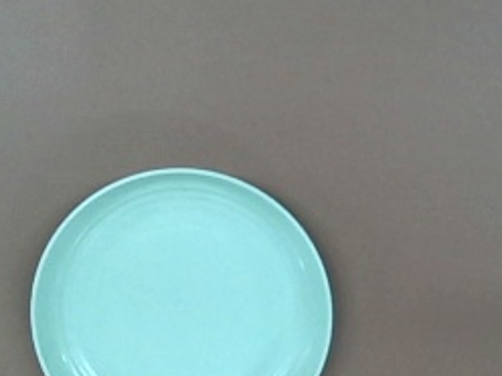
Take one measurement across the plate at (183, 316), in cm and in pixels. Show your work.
Physical size ≈ 19.8 cm
Edges: (31, 314), (330, 314)
Apparent size = 330 − 31 = 299 px
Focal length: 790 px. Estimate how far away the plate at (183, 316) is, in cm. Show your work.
Distance from the camera = focal length × physical size ÷ apparent size = 790 × 19.8 ÷ 299 = 52.3 cm
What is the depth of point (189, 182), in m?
0.511
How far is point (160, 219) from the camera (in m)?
0.523
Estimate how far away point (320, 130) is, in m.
0.521
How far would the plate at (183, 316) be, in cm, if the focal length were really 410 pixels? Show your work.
Distance from the camera = focal length × physical size ÷ apparent size = 410 × 19.8 ÷ 299 = 27.2 cm
